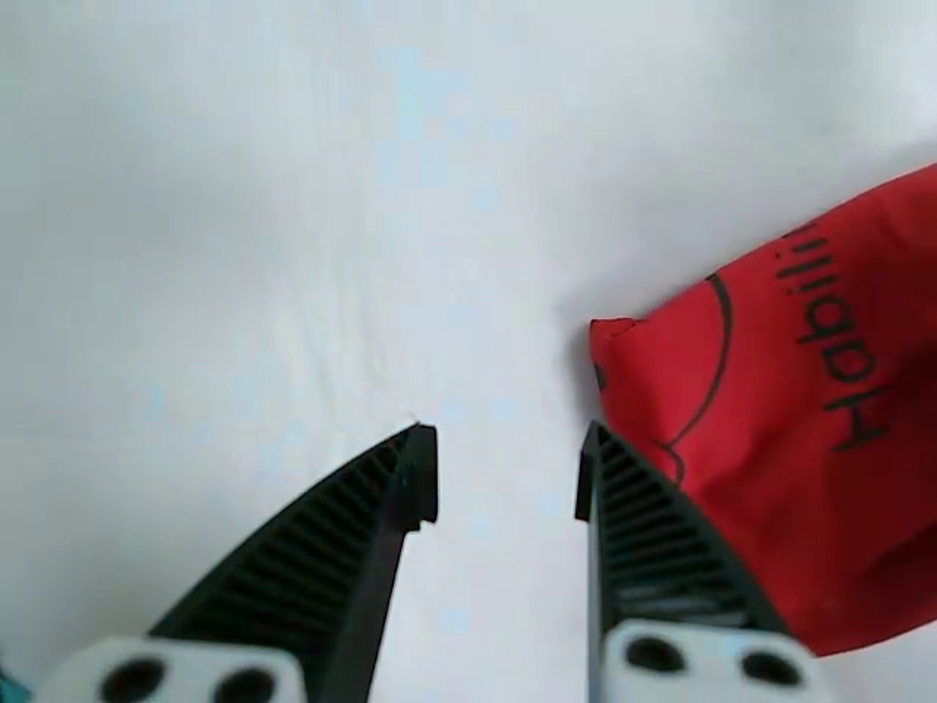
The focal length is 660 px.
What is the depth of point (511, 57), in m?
0.230
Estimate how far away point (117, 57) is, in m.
0.237
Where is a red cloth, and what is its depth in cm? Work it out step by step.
Pixel: (776, 388)
Edge pixels: (753, 252), (926, 621)
Size in pixels = sqrt((926 - 753)^2 + (621 - 252)^2) = 408 px
Real size: about 14.3 cm
Depth = focal length * real size / size in pixels = 660 * 14.3 / 408 = 23.1 cm
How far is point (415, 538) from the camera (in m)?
0.254
